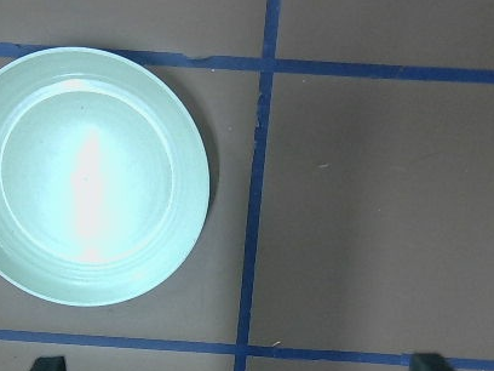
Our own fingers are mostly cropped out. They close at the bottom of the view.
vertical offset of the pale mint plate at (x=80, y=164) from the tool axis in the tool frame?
up: 29 millimeters
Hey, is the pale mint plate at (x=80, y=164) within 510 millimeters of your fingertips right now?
yes
